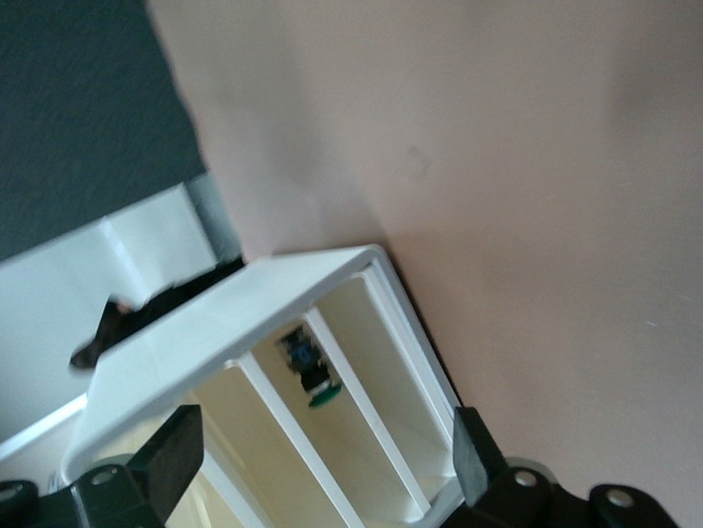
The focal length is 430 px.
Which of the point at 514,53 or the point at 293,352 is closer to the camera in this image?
the point at 514,53

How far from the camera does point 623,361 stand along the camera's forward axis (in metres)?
0.25

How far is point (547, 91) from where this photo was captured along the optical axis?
0.21m

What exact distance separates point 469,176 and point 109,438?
0.995 ft

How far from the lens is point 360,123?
0.34 meters

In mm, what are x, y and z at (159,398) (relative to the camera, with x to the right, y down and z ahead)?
(-143, 95, 309)

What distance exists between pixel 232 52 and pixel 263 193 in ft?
0.59

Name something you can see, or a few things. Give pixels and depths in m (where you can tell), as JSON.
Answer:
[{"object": "cabinet", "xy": [232, 331], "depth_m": 0.361}, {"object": "green-capped button", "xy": [313, 373]}]

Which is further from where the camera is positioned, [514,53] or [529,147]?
[529,147]

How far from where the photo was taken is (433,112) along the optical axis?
27.2cm

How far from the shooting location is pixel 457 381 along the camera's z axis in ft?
1.40

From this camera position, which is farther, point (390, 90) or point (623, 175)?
point (390, 90)

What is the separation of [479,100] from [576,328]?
0.15m

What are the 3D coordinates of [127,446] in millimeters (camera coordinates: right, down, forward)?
(-169, 132, 314)

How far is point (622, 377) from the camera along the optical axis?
10.18 inches

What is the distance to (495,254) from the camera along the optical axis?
0.29m

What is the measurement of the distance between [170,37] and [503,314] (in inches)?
21.35

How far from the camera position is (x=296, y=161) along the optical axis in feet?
1.50
